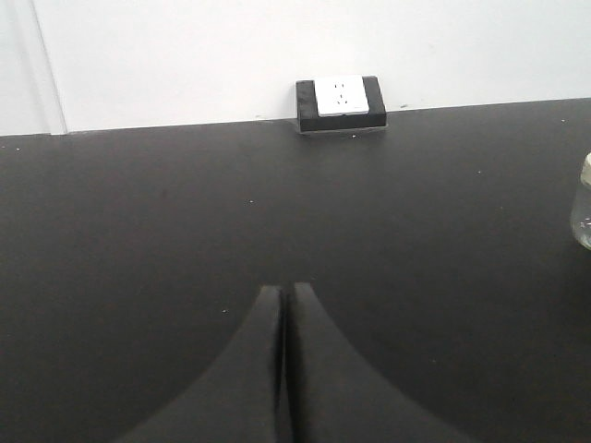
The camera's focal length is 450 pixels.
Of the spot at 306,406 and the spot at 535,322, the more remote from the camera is the spot at 535,322.
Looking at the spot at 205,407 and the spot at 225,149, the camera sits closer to the spot at 205,407.
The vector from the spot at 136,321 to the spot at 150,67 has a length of 56.0 cm.
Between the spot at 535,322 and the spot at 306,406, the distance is 34.3 cm.
